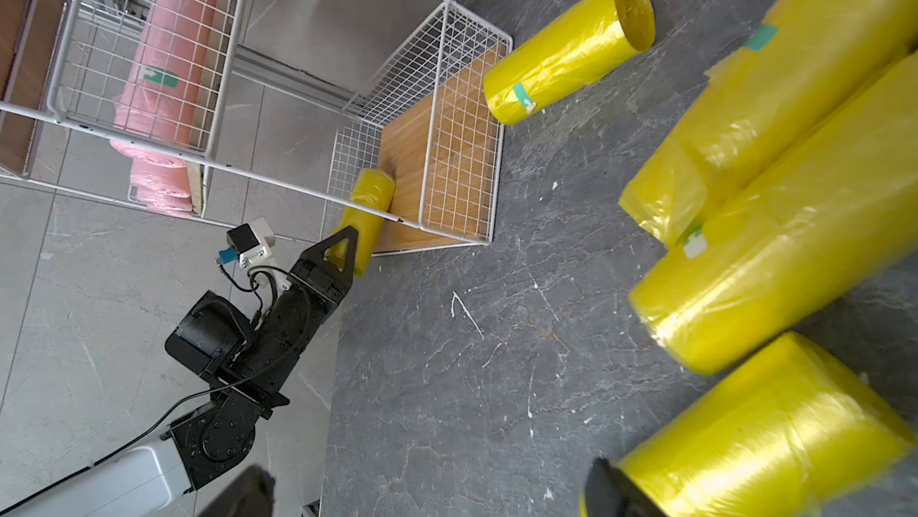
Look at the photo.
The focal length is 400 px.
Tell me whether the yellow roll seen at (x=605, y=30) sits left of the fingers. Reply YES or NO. NO.
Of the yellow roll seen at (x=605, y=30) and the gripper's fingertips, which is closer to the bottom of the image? The gripper's fingertips are closer to the bottom edge than the yellow roll seen at (x=605, y=30).
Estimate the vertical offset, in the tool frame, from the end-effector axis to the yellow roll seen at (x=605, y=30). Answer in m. The gripper should go 0.092 m up.
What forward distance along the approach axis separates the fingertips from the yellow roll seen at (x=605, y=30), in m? That'd be 0.232 m.
